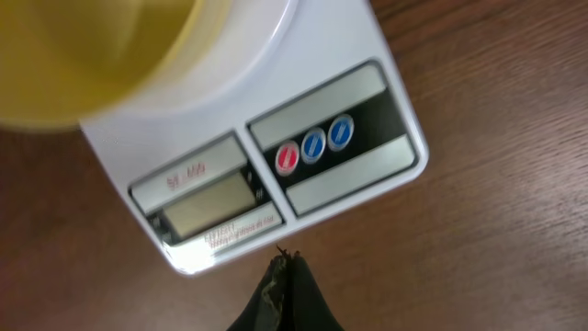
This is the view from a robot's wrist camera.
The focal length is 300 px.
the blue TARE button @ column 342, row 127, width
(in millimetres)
11 millimetres
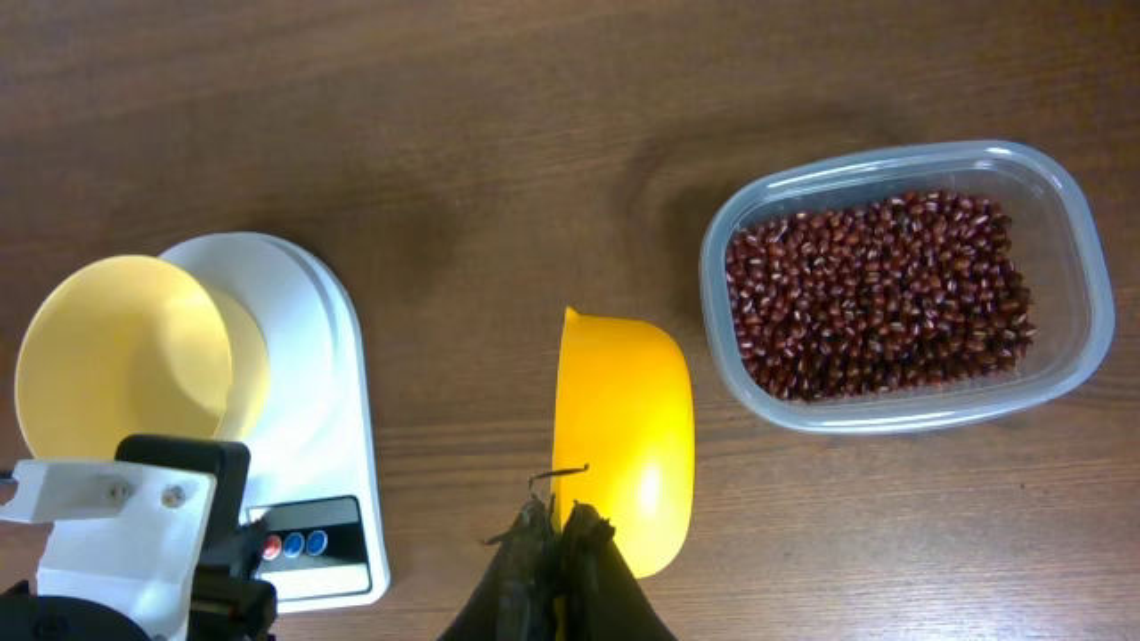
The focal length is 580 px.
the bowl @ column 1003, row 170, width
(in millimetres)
165 millimetres
